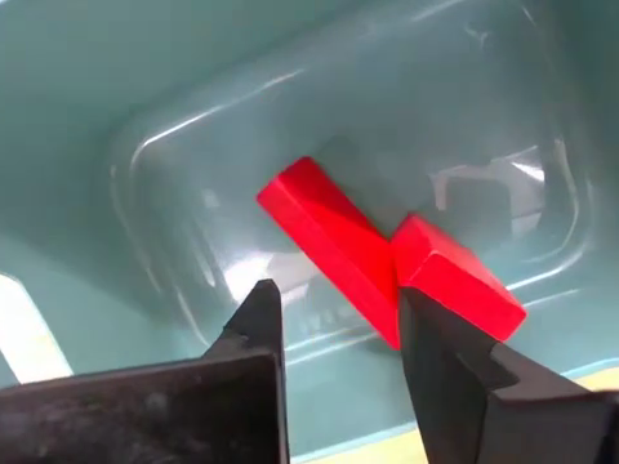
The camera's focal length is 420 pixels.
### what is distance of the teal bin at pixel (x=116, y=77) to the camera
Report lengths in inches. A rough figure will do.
Roughly 5 inches from the viewpoint.

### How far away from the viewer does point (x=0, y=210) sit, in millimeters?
Maybe 130 millimeters.

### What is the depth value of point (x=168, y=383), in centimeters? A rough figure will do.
4 centimeters or so.

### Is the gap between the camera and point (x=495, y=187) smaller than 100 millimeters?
no

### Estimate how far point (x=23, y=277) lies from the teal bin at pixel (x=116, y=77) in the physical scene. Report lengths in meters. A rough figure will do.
Close to 0.07 meters.

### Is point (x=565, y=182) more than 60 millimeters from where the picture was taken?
yes

